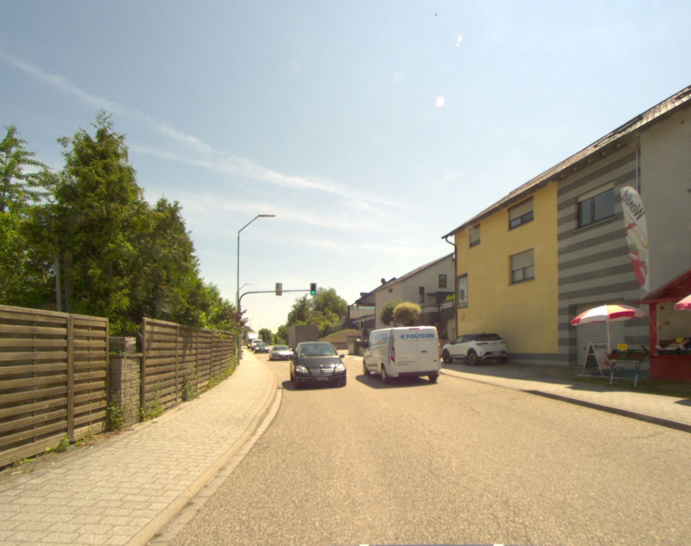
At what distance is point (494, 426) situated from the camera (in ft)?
22.6

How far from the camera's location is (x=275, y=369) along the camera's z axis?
23442 millimetres

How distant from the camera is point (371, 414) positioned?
28.2 feet

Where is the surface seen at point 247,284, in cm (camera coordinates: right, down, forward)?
(-1307, 185, 5495)

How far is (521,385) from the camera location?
11687 millimetres

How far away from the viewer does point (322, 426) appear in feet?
25.1

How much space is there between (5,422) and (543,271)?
1782cm

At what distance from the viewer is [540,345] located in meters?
16.7

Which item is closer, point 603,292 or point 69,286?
point 69,286

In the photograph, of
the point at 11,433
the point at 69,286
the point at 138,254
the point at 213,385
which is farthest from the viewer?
the point at 213,385

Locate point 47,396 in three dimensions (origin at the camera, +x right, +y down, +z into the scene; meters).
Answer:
(-3.87, 1.63, 5.16)

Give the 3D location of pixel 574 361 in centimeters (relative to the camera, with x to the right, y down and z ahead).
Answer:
(914, 351, 1501)

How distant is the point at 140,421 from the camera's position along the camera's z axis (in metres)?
6.83

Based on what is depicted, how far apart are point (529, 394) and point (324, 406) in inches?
218

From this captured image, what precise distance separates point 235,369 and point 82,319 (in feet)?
41.2

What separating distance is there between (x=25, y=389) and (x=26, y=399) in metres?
0.12

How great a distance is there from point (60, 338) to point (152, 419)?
258cm

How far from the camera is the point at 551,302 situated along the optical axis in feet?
53.7

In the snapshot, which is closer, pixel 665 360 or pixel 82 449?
pixel 82 449

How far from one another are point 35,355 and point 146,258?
327 cm

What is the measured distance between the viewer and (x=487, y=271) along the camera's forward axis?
21161 mm

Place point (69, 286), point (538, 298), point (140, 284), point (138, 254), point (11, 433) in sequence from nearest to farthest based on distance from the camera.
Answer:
point (11, 433), point (69, 286), point (140, 284), point (138, 254), point (538, 298)

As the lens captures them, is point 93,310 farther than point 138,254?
No
